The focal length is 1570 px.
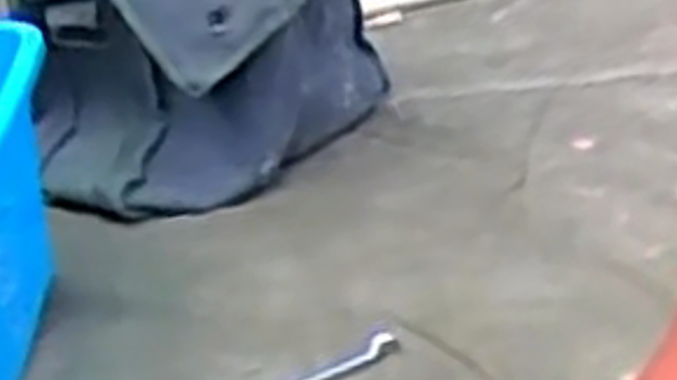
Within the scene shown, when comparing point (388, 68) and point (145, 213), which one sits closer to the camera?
point (145, 213)

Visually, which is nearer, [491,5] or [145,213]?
[145,213]

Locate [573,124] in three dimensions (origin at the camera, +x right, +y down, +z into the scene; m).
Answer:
(0.212, -0.059, 1.426)

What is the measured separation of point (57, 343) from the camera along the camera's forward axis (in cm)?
118.9

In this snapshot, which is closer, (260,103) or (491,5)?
(260,103)

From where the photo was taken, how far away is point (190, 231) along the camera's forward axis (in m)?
1.355

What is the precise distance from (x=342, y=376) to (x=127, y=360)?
0.173m

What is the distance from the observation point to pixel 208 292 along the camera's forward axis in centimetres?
126.3

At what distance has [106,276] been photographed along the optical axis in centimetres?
128.7

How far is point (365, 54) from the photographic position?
4.886ft

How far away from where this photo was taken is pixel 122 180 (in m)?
1.376

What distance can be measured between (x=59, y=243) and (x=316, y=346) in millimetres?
279

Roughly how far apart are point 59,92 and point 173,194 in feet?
0.521

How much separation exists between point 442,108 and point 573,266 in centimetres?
31.2

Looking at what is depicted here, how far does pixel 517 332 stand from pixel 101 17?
0.482m

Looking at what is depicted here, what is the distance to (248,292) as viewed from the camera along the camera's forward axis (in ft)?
4.066

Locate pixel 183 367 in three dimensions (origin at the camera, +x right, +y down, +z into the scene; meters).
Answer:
(-0.114, 0.131, 1.154)

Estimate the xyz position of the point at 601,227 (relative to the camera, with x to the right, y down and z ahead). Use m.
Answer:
(0.210, 0.030, 1.260)

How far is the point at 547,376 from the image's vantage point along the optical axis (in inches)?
42.83

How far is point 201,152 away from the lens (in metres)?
1.379

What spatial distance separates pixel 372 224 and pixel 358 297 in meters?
0.122
